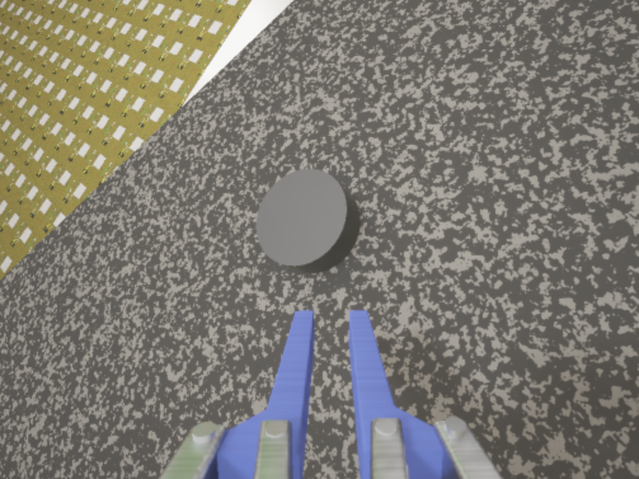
Please determine whether the point at <36, 348> is closer to the camera than the point at <381, 112>.
Answer: No.
Let me check the distance from the cap at <308, 221> to the point at <535, 103>. (Unit: millimetres)
Answer: 140 mm.
Determine whether the point at <607, 161> is located at a distance greater than 90 mm from the camera.
Answer: Yes.
Depth to the cap at <308, 221>, please. (Unit: millimetres)
Answer: 222 mm.
Give an estimate of the distance between the point at <95, 52> and the point at <607, 161>. (Unit: millimetres)
Answer: 2505 mm.
How much distance separates the camera from the point at <163, 381>, in millimetres?
Answer: 264 mm.
depth of the point at <287, 182>
(Unit: millimetres)
Answer: 236 mm.
Distance of the point at <95, 52> from the lens, in millimetres?
Answer: 2106 mm.
